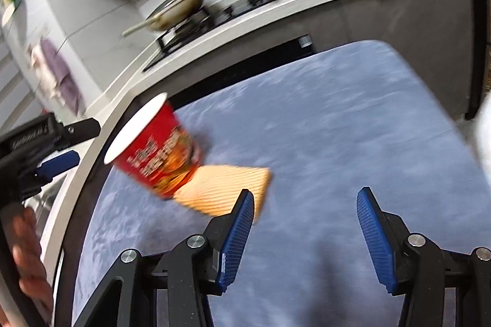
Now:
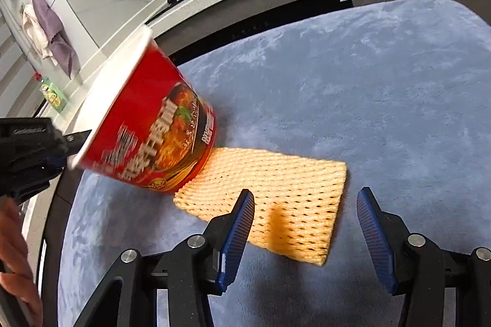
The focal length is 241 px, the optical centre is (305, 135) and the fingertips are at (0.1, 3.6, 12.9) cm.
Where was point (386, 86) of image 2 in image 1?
[304, 121]
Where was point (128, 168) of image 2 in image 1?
[148, 165]
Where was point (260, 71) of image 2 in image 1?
[230, 116]
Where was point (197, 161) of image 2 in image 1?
[189, 171]
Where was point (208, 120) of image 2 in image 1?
[196, 148]
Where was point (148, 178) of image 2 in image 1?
[159, 179]
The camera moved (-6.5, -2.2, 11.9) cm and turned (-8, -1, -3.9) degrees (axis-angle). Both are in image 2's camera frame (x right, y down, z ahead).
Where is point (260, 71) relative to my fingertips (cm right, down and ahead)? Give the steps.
Same point in image 1: (230, 116)
Lens distortion: too large to triangulate
Depth by eye ≈ 28.0 cm
Right of the camera ≈ -5.4 cm
Down from the camera ≈ -7.7 cm
From the fingertips = (right, down, depth) − fingertips = (-5.4, -7.7, 28.0) − (0.1, 3.6, 12.9) = (-5.5, -11.3, 15.1) cm
Between the fingers? no
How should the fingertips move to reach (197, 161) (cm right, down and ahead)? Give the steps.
Same point in image 1: (189, 171)
Lens distortion: too large to triangulate
Depth by eye ≈ 19.5 cm
Right of the camera ≈ -9.4 cm
Down from the camera ≈ 2.3 cm
From the fingertips = (right, down, depth) − fingertips = (-9.4, 2.3, 19.5) − (0.1, 3.6, 12.9) = (-9.5, -1.3, 6.6) cm
Between the fingers? no
